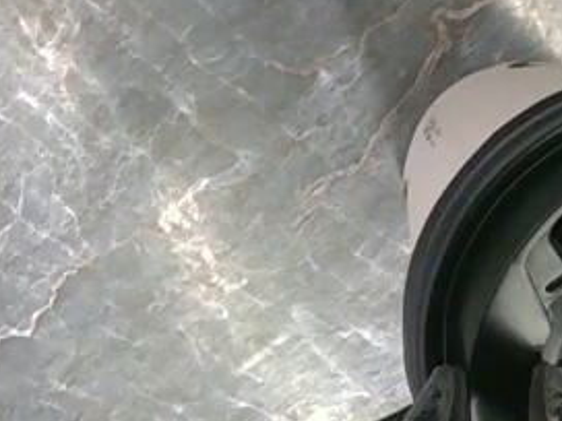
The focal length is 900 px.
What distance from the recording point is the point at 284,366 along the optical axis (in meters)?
0.274

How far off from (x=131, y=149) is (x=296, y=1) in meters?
0.056

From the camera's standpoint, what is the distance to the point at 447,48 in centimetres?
24.0

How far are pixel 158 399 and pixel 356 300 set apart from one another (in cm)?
6.4

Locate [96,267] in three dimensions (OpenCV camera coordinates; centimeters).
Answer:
(-4.7, 1.6, 25.6)

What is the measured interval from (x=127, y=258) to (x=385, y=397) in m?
0.090

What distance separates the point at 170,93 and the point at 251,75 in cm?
2.0

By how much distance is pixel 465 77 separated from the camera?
24.1 centimetres

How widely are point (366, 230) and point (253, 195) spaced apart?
0.110ft

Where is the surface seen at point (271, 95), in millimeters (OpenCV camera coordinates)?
(-1, -29, 241)

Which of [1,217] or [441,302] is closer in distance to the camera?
[441,302]

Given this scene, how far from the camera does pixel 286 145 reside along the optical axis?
0.247m

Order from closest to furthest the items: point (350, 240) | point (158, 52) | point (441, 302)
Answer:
1. point (441, 302)
2. point (158, 52)
3. point (350, 240)

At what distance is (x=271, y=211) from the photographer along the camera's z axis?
25.4cm

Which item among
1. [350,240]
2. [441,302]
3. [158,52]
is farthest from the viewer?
[350,240]

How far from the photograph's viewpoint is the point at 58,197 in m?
0.247

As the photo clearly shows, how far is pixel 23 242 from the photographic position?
0.251 metres

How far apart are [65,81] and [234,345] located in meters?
0.086

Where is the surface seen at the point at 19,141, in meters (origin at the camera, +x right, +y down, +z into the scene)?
(-0.061, -0.016, 0.240)

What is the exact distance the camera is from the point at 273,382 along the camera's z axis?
276mm

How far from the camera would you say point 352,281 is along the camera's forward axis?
26.5 cm
